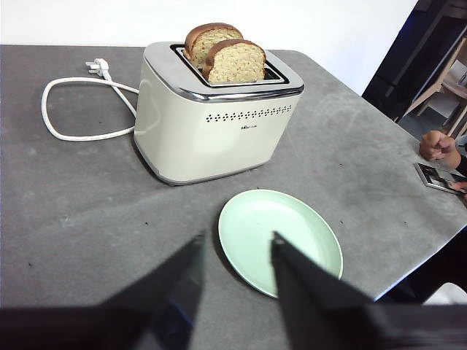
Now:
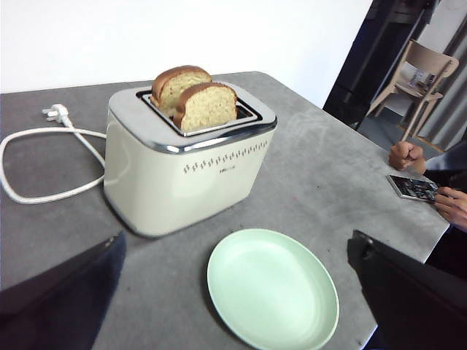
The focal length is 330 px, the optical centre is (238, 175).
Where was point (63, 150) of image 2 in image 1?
[101, 100]
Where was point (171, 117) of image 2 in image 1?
[200, 69]
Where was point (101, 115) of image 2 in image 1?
[138, 73]
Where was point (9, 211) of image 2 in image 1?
[48, 145]
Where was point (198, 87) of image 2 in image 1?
[229, 42]
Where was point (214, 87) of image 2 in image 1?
[243, 44]
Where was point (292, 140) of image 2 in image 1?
[321, 118]
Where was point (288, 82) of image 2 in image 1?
[326, 65]
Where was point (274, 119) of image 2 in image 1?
[301, 86]
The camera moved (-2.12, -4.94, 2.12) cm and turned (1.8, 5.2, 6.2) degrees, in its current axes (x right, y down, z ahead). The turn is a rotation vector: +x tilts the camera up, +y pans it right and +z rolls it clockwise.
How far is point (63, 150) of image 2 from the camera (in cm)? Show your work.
In image 1: (101, 100)
Lens distortion: small
With the camera's turn undone = (101, 100) rotated by (-1.8, -5.2, -6.2) degrees = (58, 125)
Disparity in y = 125 - 150 = -25 px
Pixels from centre = 125 - 175 = -50 px
Depth = (focal length × move down - pixels from centre × move ahead) / disparity = (330 × (-4.94) - (-50) × 2.12) / (-25) = (-1630.2 - (-106)) / (-25) = -1524.2 / (-25) = 61.0 cm
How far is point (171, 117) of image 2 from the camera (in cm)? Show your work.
In image 1: (200, 69)
Lens distortion: small
With the camera's turn undone = (200, 69) rotated by (-1.8, -5.2, -6.2) degrees = (159, 85)
Disparity in y = 85 - 117 = -32 px
Pixels from centre = 85 - 175 = -90 px
Depth = (focal length × move down - pixels from centre × move ahead) / disparity = (330 × (-4.94) - (-90) × 2.12) / (-32) = (-1630.2 - (-190.8)) / (-32) = -1439.4 / (-32) = 45.0 cm
